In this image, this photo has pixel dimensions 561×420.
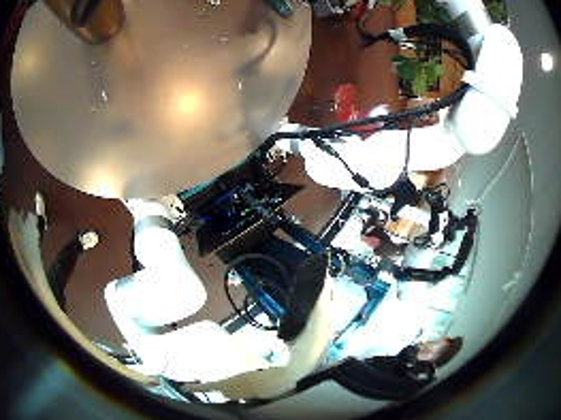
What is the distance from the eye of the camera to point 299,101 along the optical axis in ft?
4.33

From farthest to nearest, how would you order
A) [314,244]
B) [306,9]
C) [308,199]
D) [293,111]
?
1. [308,199]
2. [293,111]
3. [314,244]
4. [306,9]

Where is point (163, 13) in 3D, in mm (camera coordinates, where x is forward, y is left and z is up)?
(94, 235, 313)

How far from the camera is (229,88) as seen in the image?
0.28 m

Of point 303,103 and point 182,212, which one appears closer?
point 182,212

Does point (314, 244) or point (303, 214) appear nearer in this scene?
point (314, 244)

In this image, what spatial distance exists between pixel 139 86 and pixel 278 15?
402 millimetres

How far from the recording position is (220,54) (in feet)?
0.71

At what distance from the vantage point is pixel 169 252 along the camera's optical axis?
0.855 ft

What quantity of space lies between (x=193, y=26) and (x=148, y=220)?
16.03 inches

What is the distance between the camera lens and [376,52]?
72.10 inches

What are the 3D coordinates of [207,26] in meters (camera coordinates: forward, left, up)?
(0.159, 0.161, 0.342)

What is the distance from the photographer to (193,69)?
0.21m

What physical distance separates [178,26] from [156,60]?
83 millimetres

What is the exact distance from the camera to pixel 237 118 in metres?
0.34

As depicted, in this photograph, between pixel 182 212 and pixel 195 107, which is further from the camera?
pixel 182 212

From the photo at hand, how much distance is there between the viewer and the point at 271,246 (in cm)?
85.2

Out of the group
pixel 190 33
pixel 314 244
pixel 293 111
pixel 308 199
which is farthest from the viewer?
pixel 308 199

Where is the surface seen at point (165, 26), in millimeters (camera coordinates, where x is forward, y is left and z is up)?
(117, 230, 294)

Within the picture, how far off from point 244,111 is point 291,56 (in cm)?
23.3

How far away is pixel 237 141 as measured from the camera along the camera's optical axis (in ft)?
1.24

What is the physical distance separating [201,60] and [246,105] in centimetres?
15.4

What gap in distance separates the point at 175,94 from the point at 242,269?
73.0cm
